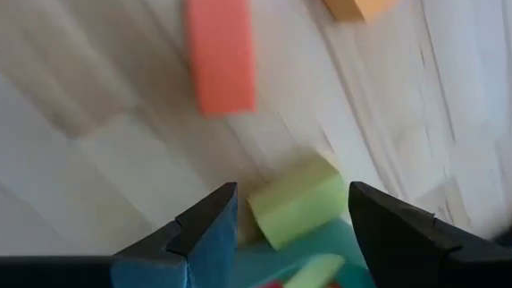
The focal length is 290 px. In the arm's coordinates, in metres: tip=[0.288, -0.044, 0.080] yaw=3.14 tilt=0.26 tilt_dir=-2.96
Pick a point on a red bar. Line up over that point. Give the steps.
Red bar: pixel (219, 46)
Spot straight below the gripper: (253, 134)
Gap right in the picture ≈ -0.022 m
Gap up in the picture ≈ 0.053 m
Picture right, in the arm's axes = (cos(yaw), sin(yaw)) = (cos(3.14), sin(3.14)) = (-1.000, 0.002)
Picture up, in the arm's axes = (-sin(yaw), cos(yaw)) = (-0.002, -1.000)
Move = gap right × picture right + gap up × picture up = -0.022 × (-1.000, 0.002) + 0.053 × (-0.002, -1.000) = (0.022, -0.053) m
Target = tip + move = (0.288, -0.044) + (0.022, -0.053) = (0.310, -0.097) m
Length of the move = √(0.022² + (-0.053)²) = 0.057 m
Lined up to begin with (within 0.02 m)? 0.057 ≥ 0.02, so no
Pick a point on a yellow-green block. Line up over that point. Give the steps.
Yellow-green block: pixel (297, 202)
Spot straight below the gripper: (253, 134)
Gap right in the picture ≈ 0.022 m
Gap up in the picture ≈ -0.039 m
Picture right, in the arm's axes = (cos(yaw), sin(yaw)) = (cos(3.14), sin(3.14)) = (-1.000, 0.002)
Picture up, in the arm's axes = (-sin(yaw), cos(yaw)) = (-0.002, -1.000)
Move = gap right × picture right + gap up × picture up = 0.022 × (-1.000, 0.002) + (-0.039) × (-0.002, -1.000) = (-0.022, 0.039) m
Target = tip + move = (0.288, -0.044) + (-0.022, 0.039) = (0.266, -0.005) m
Length of the move = √((-0.022)² + 0.039²) = 0.045 m
Lined up to begin with (within 0.02 m)? 0.045 ≥ 0.02, so no
